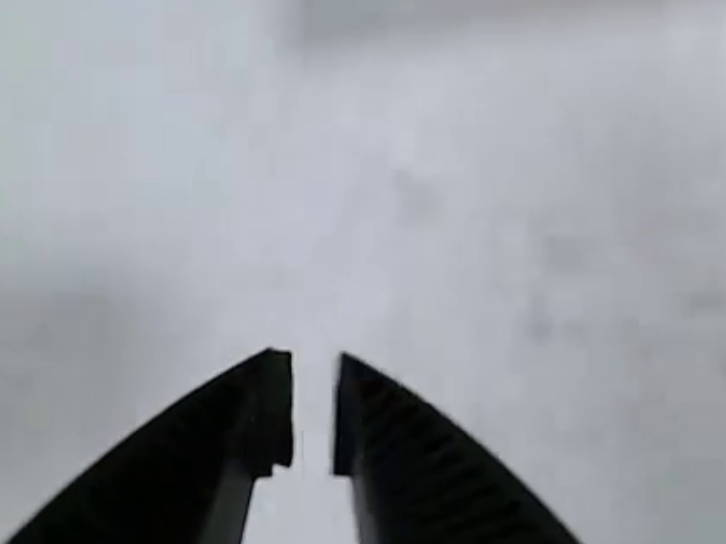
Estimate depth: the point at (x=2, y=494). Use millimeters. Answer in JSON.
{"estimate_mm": 191}
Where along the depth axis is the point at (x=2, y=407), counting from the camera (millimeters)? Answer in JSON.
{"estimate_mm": 194}
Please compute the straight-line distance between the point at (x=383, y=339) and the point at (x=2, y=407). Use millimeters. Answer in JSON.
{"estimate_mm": 96}
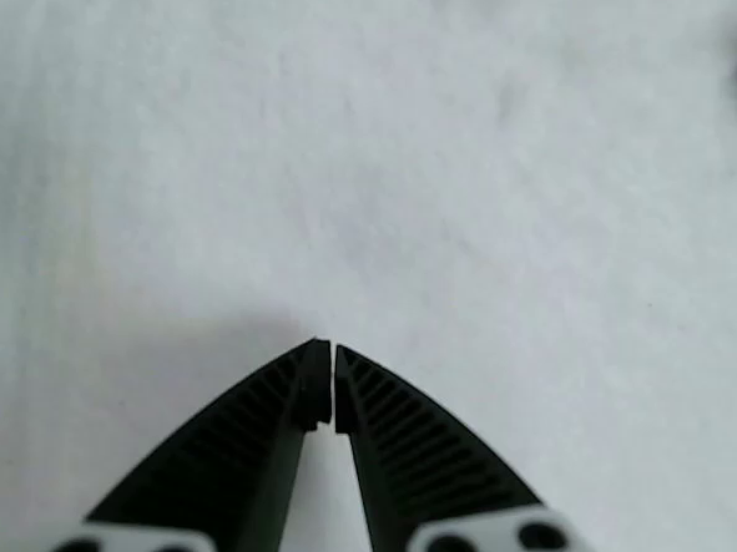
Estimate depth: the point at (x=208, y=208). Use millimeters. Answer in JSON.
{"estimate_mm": 146}
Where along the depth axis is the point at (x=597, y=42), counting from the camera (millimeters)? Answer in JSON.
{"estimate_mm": 140}
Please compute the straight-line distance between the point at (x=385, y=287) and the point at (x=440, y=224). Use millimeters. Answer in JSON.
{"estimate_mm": 21}
